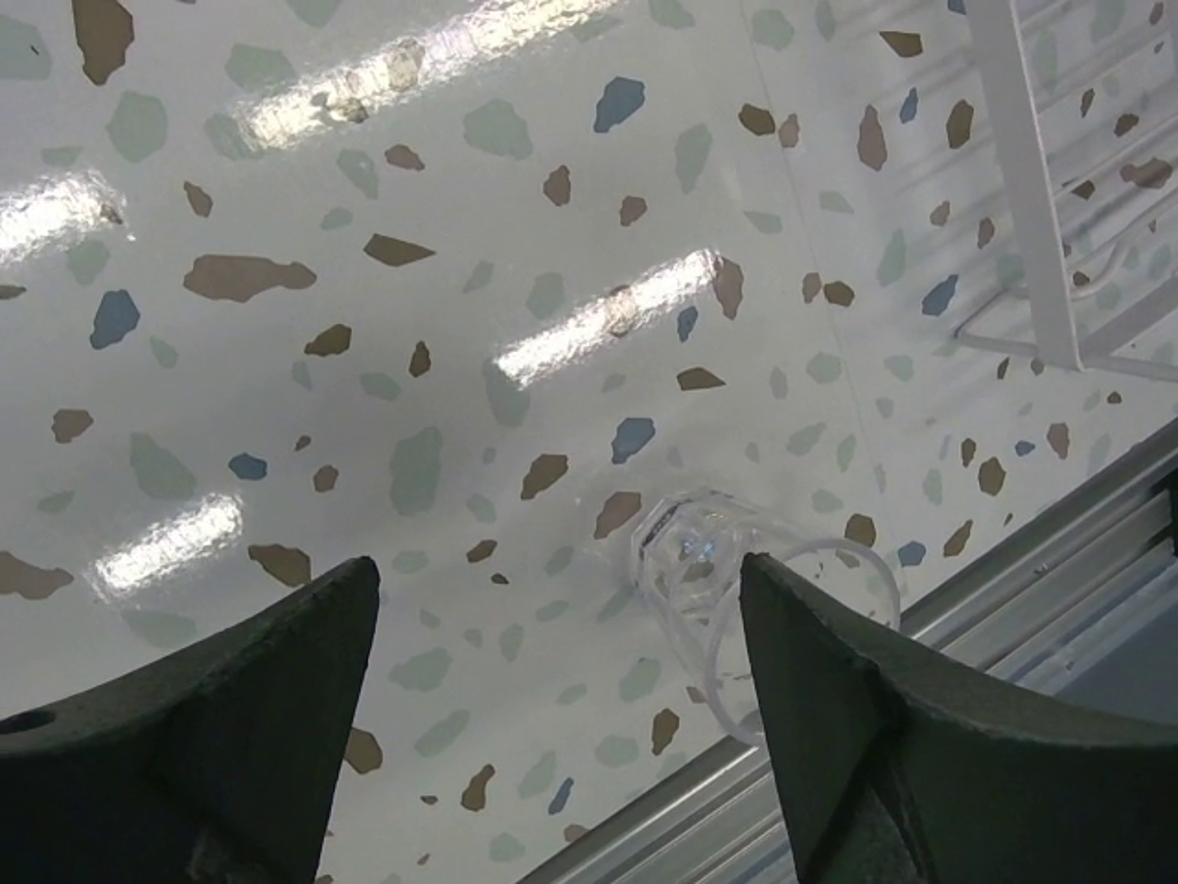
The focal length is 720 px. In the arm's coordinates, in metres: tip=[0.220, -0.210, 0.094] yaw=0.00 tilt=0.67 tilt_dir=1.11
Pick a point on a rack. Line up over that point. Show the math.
Rack: at (1000, 32)
Where the gripper would land: (481, 462)
Error right in the image ≈ 0.130 m
Error up in the image ≈ 0.122 m
Image right, in the arm's axes = (cos(yaw), sin(yaw)) = (cos(0.00), sin(0.00)) = (1.000, 0.000)
Image up, in the arm's axes = (-sin(yaw), cos(yaw)) = (0.000, 1.000)
Move = error right × image right + error up × image up = 0.130 × (1.000, 0.000) + 0.122 × (0.000, 1.000) = (0.130, 0.122) m
New position = tip + move = (0.220, -0.210) + (0.130, 0.122) = (0.350, -0.088) m
Length of the move = √(0.130² + 0.122²) = 0.178 m
Lined up already (within 0.02 m)? 0.178 ≥ 0.02, so no
